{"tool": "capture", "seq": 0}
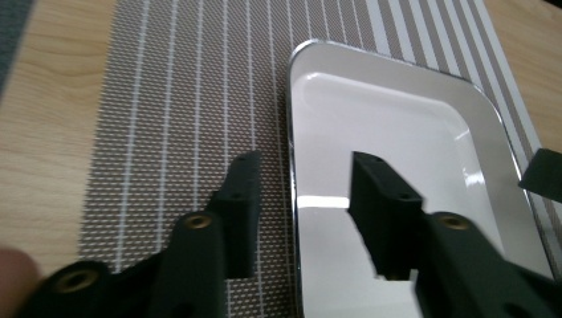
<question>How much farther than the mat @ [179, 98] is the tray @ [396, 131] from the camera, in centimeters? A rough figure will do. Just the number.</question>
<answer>4</answer>
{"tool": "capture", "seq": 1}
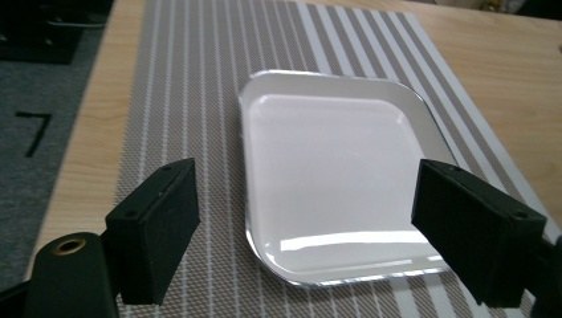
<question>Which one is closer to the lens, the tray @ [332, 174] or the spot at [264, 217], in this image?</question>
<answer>spot at [264, 217]</answer>
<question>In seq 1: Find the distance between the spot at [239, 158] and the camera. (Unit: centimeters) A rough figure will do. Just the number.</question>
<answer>19</answer>
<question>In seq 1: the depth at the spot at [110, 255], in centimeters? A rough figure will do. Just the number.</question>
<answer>6</answer>
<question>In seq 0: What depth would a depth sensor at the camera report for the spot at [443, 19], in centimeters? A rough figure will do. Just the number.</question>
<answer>24</answer>
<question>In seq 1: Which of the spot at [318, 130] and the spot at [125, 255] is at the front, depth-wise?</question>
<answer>spot at [125, 255]</answer>
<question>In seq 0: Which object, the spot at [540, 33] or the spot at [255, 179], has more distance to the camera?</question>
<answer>spot at [540, 33]</answer>
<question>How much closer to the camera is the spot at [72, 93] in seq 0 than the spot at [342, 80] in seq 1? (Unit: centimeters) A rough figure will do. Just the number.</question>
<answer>12</answer>
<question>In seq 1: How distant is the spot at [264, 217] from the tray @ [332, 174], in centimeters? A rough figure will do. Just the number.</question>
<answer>6</answer>
